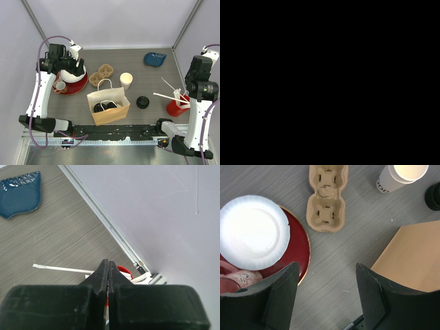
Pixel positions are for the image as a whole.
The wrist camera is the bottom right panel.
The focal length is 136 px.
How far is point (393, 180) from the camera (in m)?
0.339
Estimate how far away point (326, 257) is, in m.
0.437
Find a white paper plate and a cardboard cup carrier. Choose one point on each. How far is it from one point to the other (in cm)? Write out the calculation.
White paper plate: pixel (252, 232), depth ≈ 39.6 cm
Cardboard cup carrier: pixel (326, 199), depth ≈ 37.3 cm
Difference in the image plane ≈ 23.4 cm
Depth difference = 39.6 − 37.3 = 2.3 cm
Straight-line distance = √(difference in the image plane² + depth difference²) = √(23.4² + 2.3²) = 23.5 cm
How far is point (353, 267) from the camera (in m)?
0.445
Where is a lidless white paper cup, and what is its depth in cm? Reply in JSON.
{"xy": [400, 177], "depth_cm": 31.3}
